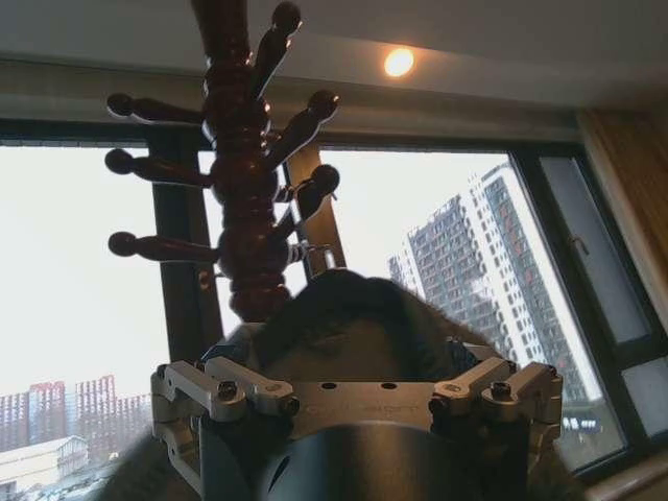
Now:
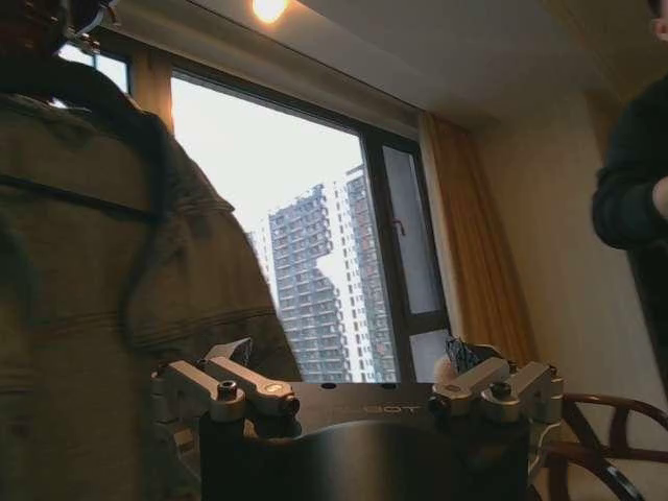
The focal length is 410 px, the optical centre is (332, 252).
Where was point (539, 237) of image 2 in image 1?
out of view
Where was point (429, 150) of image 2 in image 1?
[599, 149]
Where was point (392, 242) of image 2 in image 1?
[574, 264]
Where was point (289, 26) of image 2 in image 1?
[421, 73]
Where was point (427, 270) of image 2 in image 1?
[624, 288]
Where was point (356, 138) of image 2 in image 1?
[505, 156]
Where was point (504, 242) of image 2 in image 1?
out of view
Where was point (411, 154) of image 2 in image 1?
[575, 158]
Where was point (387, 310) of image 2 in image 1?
[585, 343]
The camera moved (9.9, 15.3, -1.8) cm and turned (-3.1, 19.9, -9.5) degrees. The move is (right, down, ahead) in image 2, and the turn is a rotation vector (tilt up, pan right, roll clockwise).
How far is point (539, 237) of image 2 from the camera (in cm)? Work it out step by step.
In image 1: out of view, so can't triangulate
Depth by eye ≈ 274.3 cm
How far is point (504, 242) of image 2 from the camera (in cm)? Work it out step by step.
In image 1: out of view, so can't triangulate
Depth by eye ≈ 285.9 cm
